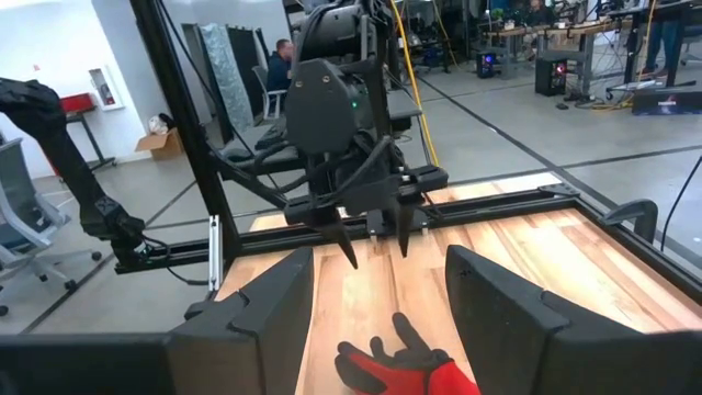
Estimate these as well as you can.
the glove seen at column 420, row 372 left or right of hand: right
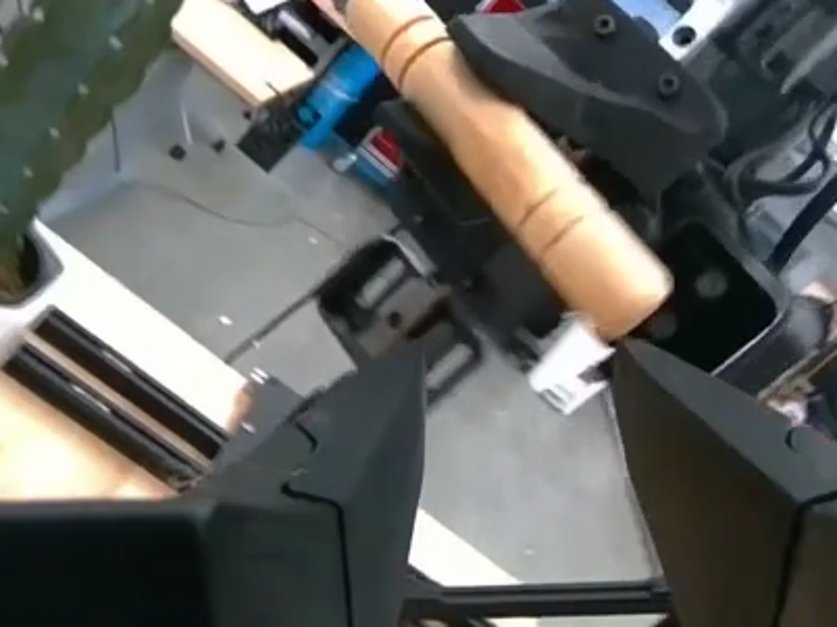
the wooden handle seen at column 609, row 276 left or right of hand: right
